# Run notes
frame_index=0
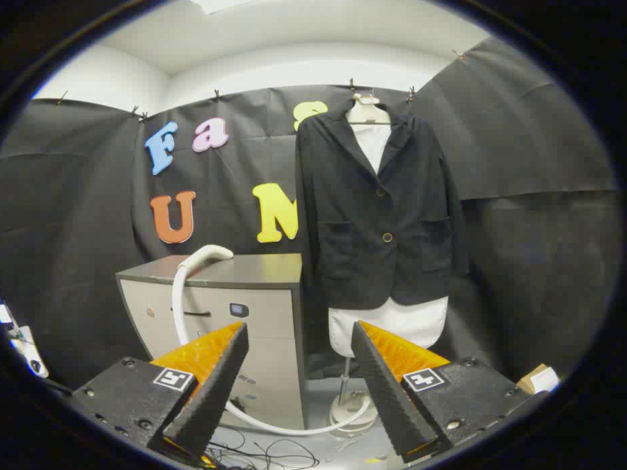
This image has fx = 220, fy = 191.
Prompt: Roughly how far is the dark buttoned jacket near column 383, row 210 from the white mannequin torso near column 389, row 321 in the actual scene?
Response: Approx. 321 millimeters

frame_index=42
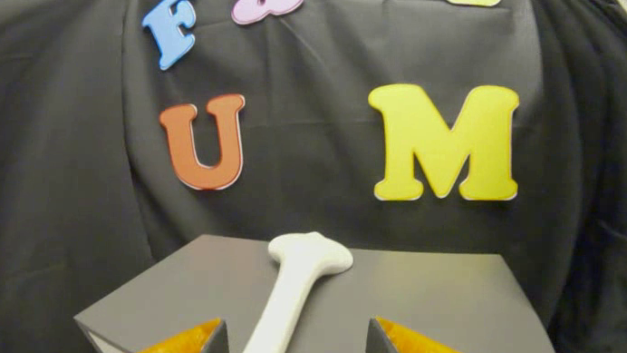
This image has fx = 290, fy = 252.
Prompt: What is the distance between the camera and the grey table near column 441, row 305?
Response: Approx. 289 millimeters

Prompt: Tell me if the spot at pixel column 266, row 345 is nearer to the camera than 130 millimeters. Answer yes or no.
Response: No

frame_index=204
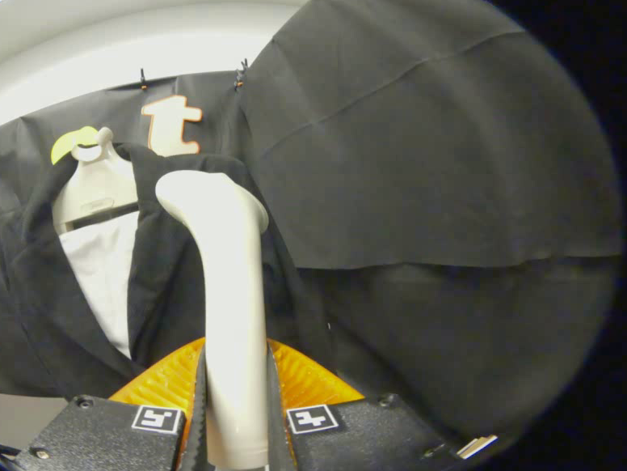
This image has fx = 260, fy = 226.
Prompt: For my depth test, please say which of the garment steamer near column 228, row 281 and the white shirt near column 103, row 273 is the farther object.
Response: The white shirt

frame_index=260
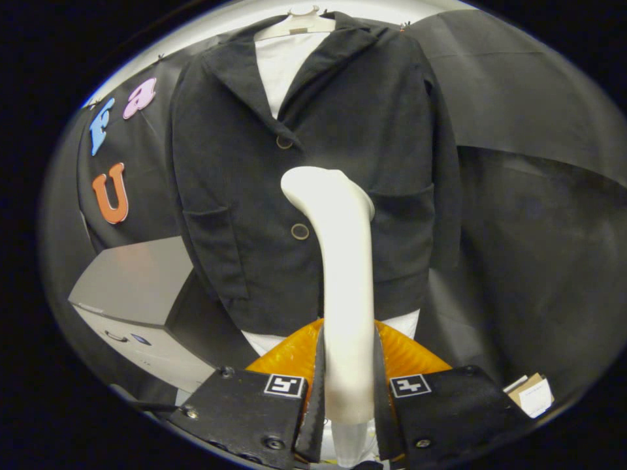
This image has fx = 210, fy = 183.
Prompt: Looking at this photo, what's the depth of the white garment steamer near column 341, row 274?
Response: Approx. 130 millimeters

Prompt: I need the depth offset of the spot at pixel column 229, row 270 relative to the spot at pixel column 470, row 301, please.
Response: Approx. -293 millimeters

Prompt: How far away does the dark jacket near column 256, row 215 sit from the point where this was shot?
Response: Approx. 250 millimeters

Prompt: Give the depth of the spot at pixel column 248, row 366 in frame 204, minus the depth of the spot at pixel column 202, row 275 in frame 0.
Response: -356 millimeters

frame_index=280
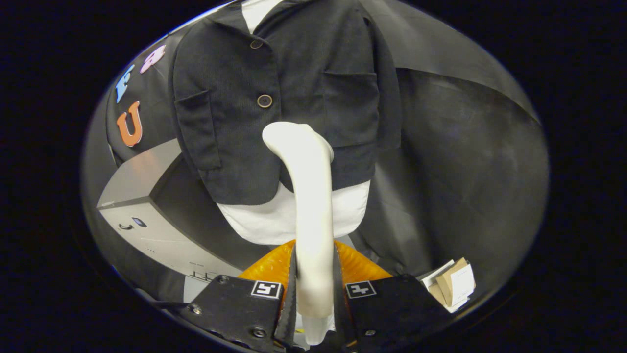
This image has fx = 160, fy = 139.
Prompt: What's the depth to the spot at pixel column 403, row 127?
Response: Approx. 518 millimeters

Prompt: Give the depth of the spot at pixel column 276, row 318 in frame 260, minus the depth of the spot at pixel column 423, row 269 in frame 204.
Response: -165 millimeters

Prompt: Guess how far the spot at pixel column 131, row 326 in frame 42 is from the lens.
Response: Approx. 240 millimeters

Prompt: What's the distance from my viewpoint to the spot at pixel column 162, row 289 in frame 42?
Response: Approx. 329 millimeters

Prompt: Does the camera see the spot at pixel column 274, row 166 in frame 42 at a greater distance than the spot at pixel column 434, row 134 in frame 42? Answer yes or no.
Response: Yes

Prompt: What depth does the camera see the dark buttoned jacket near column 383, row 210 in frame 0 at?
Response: Approx. 476 millimeters

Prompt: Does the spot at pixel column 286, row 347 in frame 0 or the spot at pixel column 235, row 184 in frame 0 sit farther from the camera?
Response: The spot at pixel column 235, row 184 in frame 0

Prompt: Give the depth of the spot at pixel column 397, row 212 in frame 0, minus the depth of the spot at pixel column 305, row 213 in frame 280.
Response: 343 millimeters

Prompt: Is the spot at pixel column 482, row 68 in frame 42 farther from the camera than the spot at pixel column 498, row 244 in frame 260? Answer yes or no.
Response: Yes

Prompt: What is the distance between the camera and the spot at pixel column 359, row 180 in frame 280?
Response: Approx. 293 millimeters

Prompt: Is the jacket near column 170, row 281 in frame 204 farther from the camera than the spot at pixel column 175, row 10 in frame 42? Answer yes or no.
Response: No

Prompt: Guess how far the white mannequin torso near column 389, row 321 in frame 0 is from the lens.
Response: Approx. 492 millimeters

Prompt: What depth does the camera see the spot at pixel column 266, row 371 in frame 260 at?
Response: Approx. 77 millimeters

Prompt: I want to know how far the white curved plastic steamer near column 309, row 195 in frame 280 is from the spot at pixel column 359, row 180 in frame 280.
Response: Approx. 181 millimeters

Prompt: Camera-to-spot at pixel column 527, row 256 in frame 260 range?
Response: Approx. 303 millimeters

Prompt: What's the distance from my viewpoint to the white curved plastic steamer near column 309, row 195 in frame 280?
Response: Approx. 134 millimeters

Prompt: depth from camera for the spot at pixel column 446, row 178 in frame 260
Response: Approx. 254 millimeters

